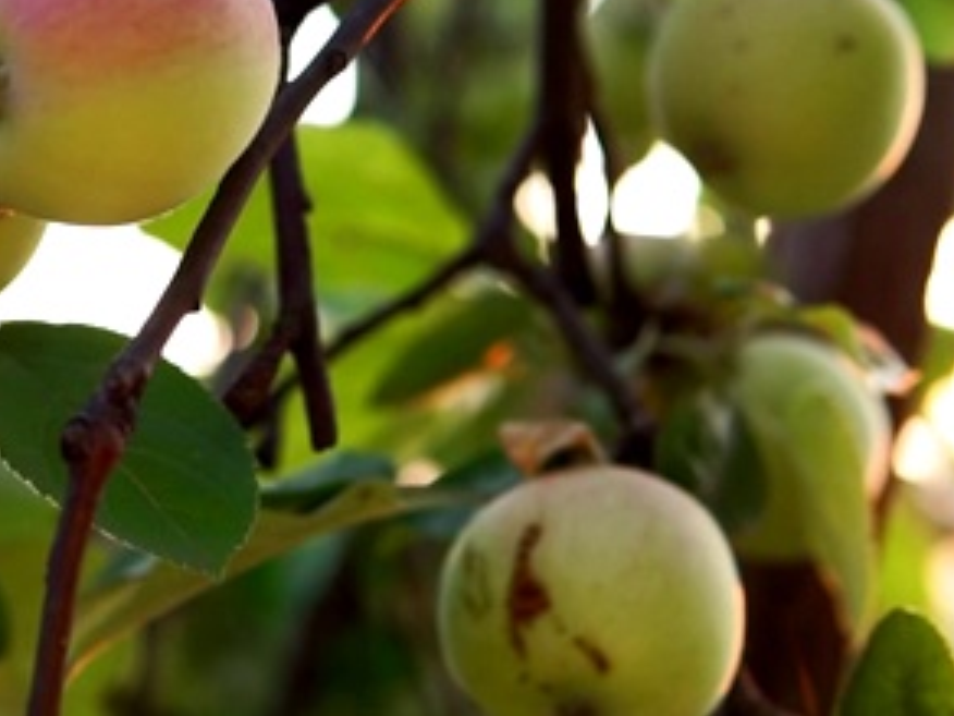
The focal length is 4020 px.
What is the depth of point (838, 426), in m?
0.745
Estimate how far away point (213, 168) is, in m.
0.529
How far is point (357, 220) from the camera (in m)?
0.948
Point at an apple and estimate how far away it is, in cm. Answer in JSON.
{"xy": [99, 50], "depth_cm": 52.1}
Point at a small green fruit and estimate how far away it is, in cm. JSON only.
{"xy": [785, 80], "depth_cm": 77.3}
